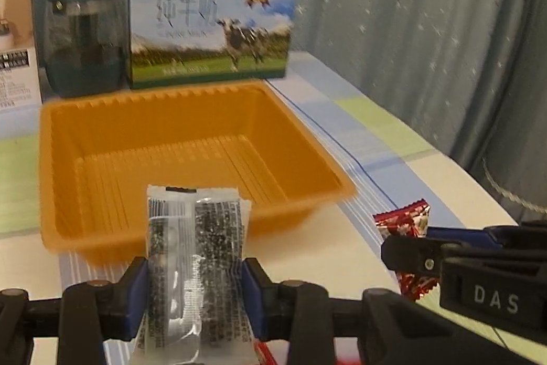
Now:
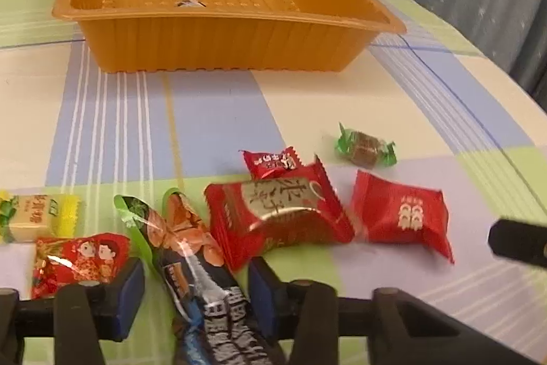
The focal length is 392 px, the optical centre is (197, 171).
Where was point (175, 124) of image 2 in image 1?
hidden
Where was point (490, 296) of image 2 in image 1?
out of view
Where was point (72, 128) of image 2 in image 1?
hidden
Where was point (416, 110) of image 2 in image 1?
[369, 252]
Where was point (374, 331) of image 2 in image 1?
on the gripper
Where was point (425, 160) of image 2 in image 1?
hidden
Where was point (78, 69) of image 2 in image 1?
[69, 265]
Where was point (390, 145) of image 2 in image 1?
hidden
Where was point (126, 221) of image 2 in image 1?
out of view
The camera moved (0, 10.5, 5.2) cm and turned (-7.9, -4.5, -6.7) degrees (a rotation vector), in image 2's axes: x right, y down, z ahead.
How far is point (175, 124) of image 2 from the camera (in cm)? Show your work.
In image 1: hidden, so can't triangulate
Depth ≈ 25.3 cm
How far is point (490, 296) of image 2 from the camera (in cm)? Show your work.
In image 1: out of view, so can't triangulate
Depth ≈ 17.1 cm
